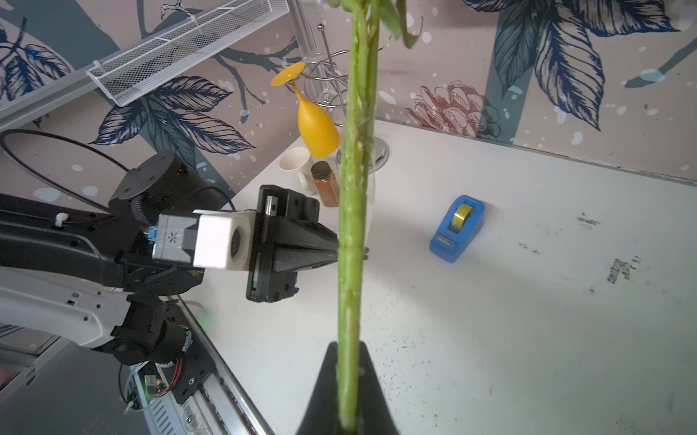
est. length of the blue tape dispenser (meters)	0.123
larger camera distance the white mug or the blue tape dispenser	white mug
